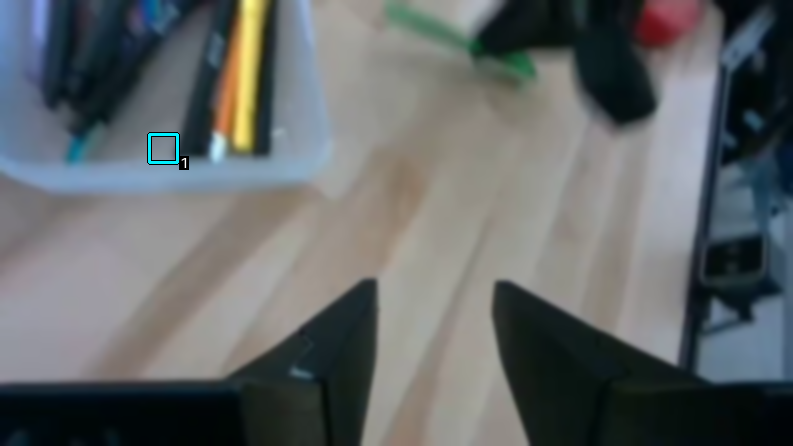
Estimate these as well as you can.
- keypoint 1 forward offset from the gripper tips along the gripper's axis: 10.8 cm
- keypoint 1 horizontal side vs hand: Left
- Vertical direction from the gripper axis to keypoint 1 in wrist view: Up
